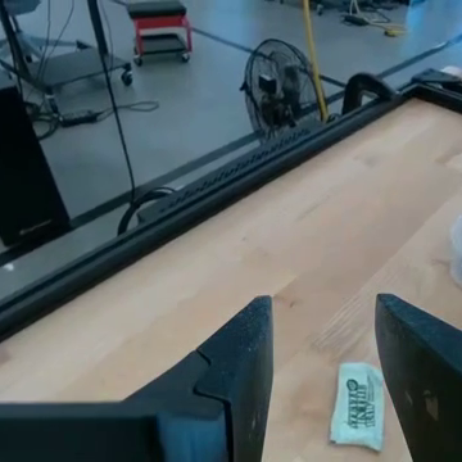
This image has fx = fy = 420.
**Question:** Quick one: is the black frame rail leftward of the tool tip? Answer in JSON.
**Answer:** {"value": true}

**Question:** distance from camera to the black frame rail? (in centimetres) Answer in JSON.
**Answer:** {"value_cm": 39.4}

